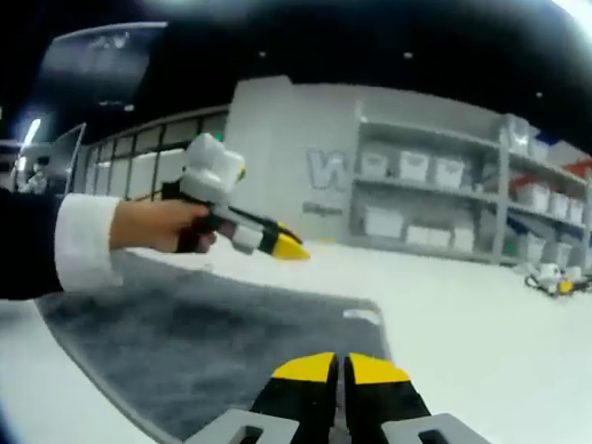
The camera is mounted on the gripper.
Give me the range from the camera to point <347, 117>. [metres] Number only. 2.735
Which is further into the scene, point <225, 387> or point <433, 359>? point <433, 359>
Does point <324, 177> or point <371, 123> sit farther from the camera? point <324, 177>
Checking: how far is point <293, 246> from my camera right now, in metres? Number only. 0.296
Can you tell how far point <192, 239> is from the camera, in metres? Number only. 0.284
